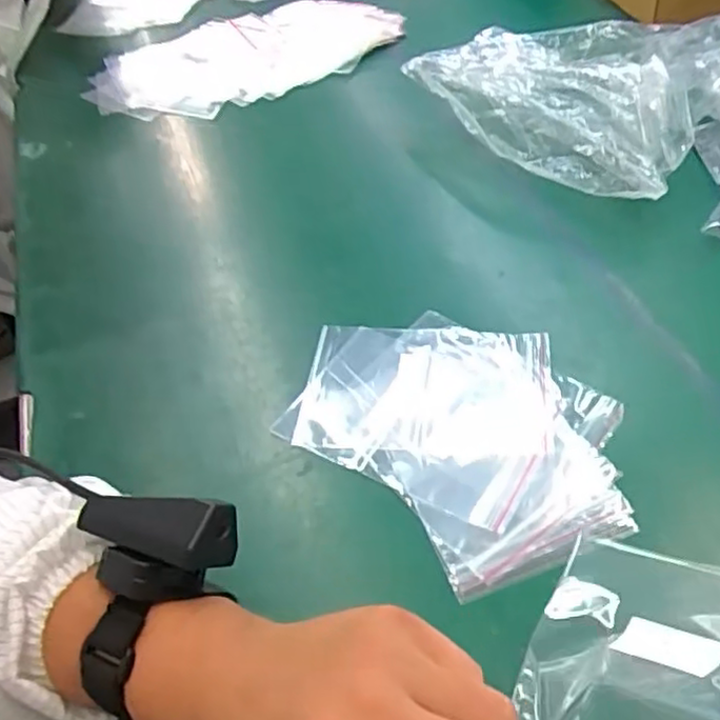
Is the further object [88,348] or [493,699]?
[88,348]

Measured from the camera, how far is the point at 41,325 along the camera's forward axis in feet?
1.928

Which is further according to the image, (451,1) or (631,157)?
(451,1)

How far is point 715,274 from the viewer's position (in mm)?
560

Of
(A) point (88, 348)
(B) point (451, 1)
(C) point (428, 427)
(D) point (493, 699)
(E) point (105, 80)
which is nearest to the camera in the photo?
(D) point (493, 699)

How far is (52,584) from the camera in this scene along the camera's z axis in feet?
1.094

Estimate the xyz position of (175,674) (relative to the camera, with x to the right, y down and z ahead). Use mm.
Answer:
(-76, 130, 293)

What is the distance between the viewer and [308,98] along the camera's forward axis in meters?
0.842

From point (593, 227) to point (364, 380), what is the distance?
0.264 metres

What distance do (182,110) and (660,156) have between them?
1.764 ft

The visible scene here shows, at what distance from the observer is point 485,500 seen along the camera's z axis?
43.1cm

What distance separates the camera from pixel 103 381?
538mm

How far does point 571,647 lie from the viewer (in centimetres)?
31.4

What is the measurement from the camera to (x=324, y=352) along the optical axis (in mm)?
537

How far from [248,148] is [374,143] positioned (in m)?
0.140

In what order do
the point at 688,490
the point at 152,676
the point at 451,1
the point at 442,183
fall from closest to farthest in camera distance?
1. the point at 152,676
2. the point at 688,490
3. the point at 442,183
4. the point at 451,1

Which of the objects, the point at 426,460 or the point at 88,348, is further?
the point at 88,348

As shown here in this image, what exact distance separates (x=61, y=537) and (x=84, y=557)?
0.048ft

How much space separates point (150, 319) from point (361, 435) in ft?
0.724

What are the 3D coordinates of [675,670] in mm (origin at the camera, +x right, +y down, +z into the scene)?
(129, 127, 273)

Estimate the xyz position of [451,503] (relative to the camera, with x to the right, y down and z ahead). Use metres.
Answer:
(0.058, 0.090, 0.433)

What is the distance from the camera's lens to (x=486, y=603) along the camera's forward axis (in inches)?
15.01

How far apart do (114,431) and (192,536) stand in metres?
0.232
